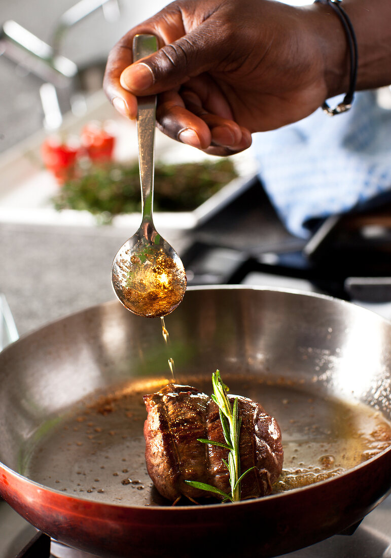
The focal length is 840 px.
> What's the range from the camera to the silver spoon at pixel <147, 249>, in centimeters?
53.4 centimeters
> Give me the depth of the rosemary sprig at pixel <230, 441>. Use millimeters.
466 millimeters
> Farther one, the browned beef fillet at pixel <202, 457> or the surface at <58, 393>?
The surface at <58, 393>
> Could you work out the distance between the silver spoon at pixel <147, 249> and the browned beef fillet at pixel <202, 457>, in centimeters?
13.8 centimeters
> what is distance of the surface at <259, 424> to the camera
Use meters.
0.481 meters
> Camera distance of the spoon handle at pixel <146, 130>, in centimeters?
54.8 centimeters
